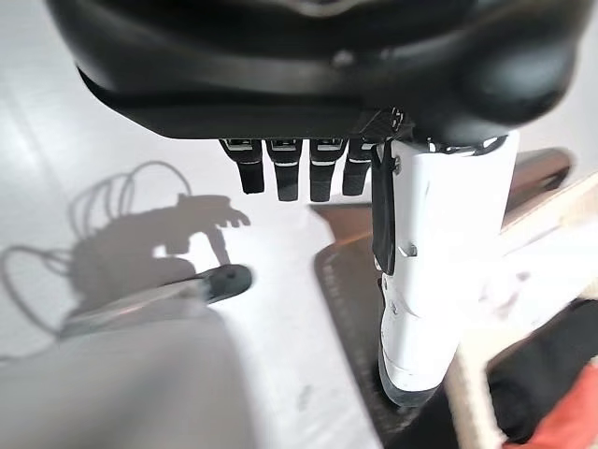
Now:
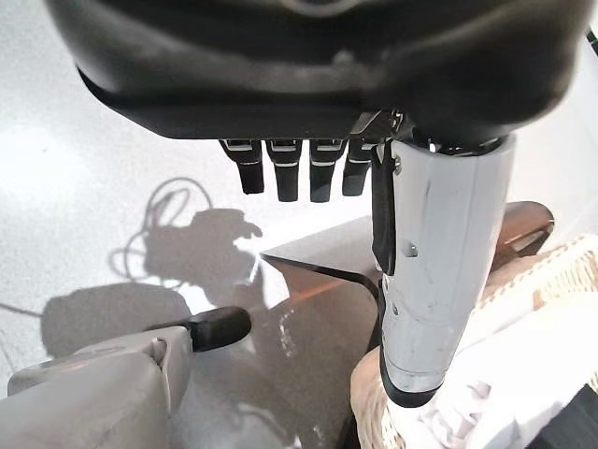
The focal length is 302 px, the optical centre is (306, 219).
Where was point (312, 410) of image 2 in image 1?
[376, 323]
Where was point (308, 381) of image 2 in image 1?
[372, 300]
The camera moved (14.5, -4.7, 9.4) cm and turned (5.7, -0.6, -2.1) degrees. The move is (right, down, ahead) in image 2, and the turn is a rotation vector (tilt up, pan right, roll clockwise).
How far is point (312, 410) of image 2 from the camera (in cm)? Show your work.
In image 1: (376, 323)
Lens distortion: small
Corrected for the turn = (376, 323) rotated by (-5.7, 0.6, 2.1) degrees = (378, 361)
Disparity in x = 378 - 312 = 66 px
Pixels from centre = 378 - 306 = 72 px
Depth = (focal length · move right - pixels from centre · move ahead) / disparity = (302 · 14.5 - 72 · 9.4) / 66 = (4379 - 676.8) / 66 = 3702.2 / 66 = 56.1 cm
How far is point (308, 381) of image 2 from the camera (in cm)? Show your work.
In image 1: (372, 300)
Lens distortion: small
Corrected for the turn = (372, 300) rotated by (-5.7, 0.6, 2.1) degrees = (374, 336)
Disparity in x = 374 - 308 = 66 px
Pixels from centre = 374 - 306 = 68 px
Depth = (focal length · move right - pixels from centre · move ahead) / disparity = (302 · 14.5 - 68 · 9.4) / 66 = (4379 - 639.2) / 66 = 3739.8 / 66 = 56.7 cm
